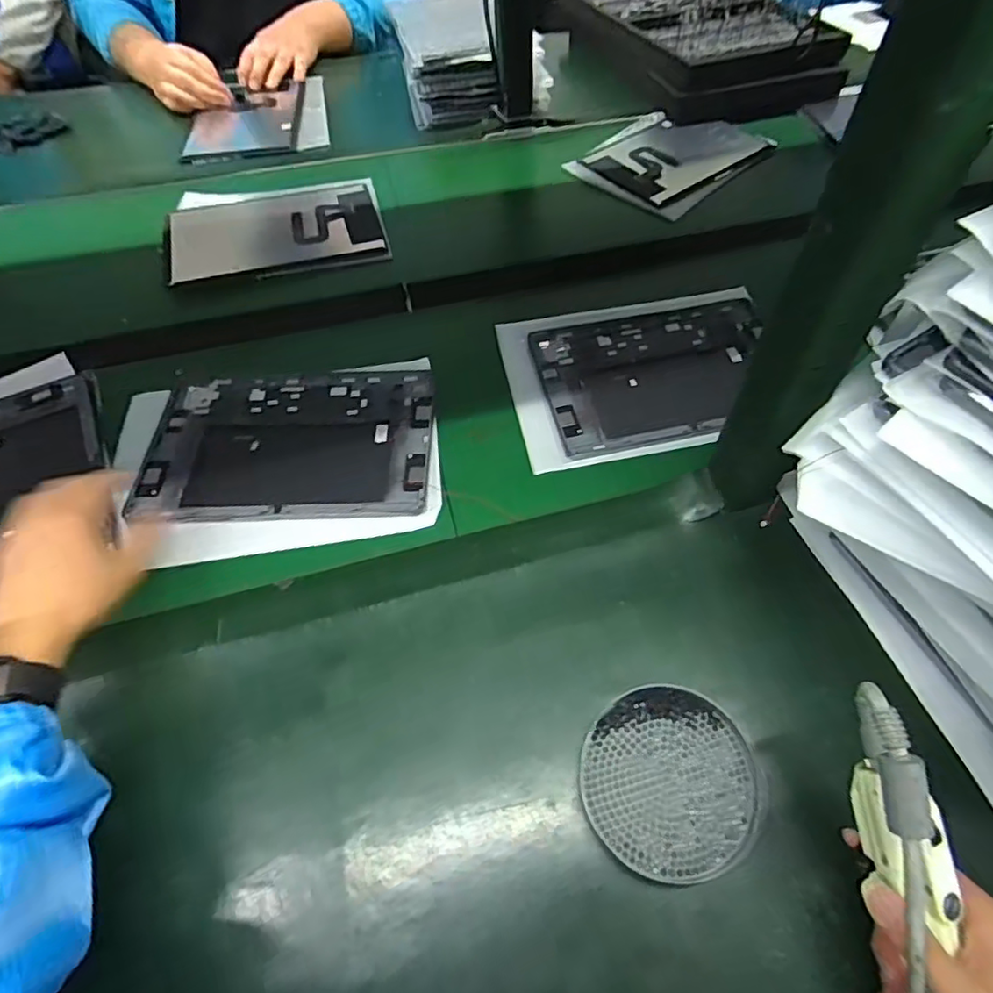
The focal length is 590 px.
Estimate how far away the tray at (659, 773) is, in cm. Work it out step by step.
Opposite edges: (669, 684), (669, 886)
Actual span ≈ 13.2 cm
Span in pixels = 886 - 684 = 202 px
Distance from the camera = focal length * actual span / span in pixels = 590 * 13.2 / 202 = 38.6 cm
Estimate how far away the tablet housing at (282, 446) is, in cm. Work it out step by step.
Opposite edges: (147, 452), (432, 442)
Actual span ≈ 26.2 cm
Span in pixels = sqrt((432 - 147)^2 + (452 - 442)^2) = 285 px
Distance from the camera = focal length * actual span / span in pixels = 590 * 26.2 / 285 = 54.2 cm
